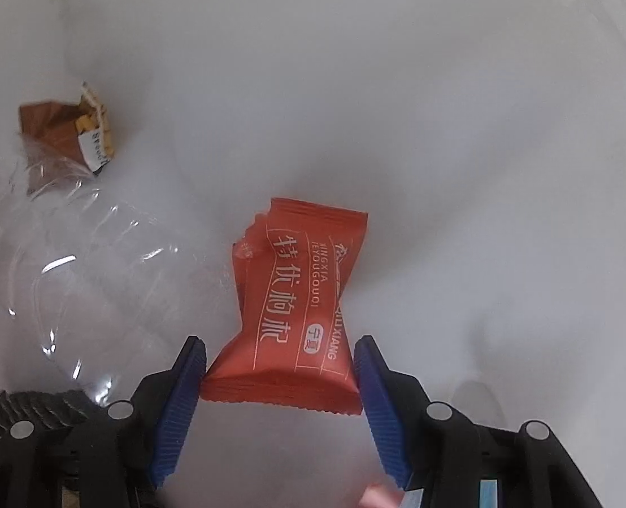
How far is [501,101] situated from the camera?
0.527 ft

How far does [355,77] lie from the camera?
15.8 cm

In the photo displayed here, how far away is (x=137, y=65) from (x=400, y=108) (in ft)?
0.473

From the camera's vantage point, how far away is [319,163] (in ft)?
0.511

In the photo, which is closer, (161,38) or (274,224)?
(274,224)

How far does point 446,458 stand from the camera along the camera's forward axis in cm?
6.1

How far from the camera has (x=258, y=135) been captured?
6.13 inches

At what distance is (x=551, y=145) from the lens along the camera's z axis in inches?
6.32

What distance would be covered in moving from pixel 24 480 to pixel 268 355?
78 millimetres

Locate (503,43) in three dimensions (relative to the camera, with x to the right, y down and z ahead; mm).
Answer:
(122, -129, 163)

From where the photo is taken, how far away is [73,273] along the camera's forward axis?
15.0 cm

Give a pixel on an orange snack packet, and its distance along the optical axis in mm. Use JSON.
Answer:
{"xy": [296, 305], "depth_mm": 111}

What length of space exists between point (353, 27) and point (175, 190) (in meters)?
0.128

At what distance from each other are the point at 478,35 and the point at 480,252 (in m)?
0.130

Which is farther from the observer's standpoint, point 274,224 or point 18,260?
point 18,260

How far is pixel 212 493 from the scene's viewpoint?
14.8cm

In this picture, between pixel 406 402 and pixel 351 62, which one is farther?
pixel 351 62

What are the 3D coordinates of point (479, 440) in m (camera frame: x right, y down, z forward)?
(0.039, 0.042, 0.065)
